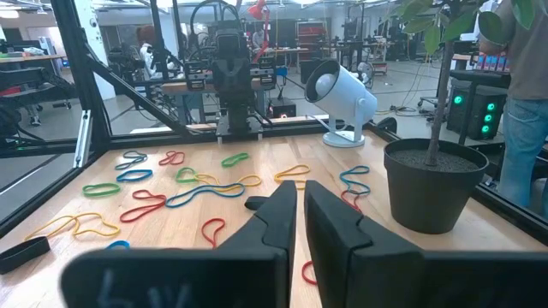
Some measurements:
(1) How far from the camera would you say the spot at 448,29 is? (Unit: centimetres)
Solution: 26.9 cm.
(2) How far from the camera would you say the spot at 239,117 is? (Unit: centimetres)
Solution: 73.9 cm.
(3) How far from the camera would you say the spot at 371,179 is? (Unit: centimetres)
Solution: 51.1 cm.
